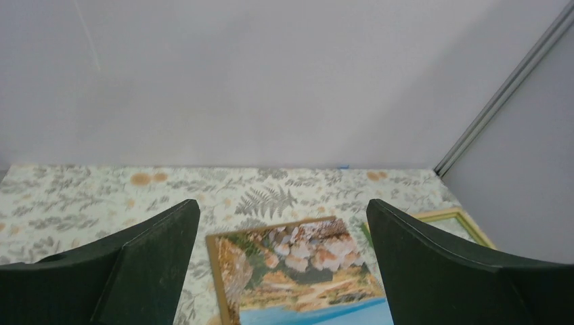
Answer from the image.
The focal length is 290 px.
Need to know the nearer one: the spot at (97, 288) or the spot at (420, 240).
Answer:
The spot at (97, 288).
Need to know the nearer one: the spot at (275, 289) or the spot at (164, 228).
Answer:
The spot at (164, 228).
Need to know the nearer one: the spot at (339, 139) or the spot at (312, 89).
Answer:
The spot at (312, 89).
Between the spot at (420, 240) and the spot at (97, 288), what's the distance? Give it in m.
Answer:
0.090m.
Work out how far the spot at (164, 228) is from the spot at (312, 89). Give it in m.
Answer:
0.564m.
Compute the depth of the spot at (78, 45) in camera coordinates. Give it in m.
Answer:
0.454m.
